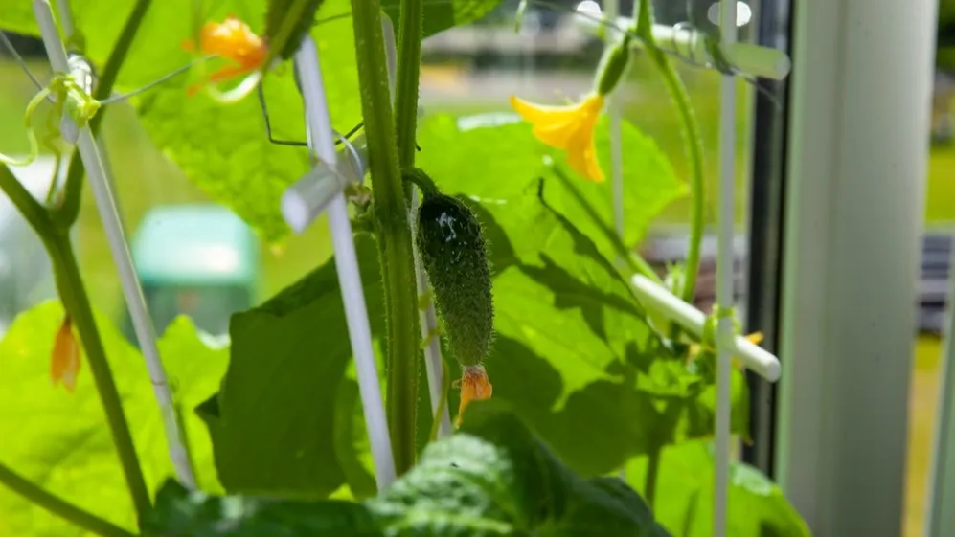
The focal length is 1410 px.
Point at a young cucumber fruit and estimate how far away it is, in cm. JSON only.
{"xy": [456, 272], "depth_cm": 48.8}
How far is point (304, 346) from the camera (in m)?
0.643
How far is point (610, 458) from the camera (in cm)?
65.4
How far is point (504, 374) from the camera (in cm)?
64.9
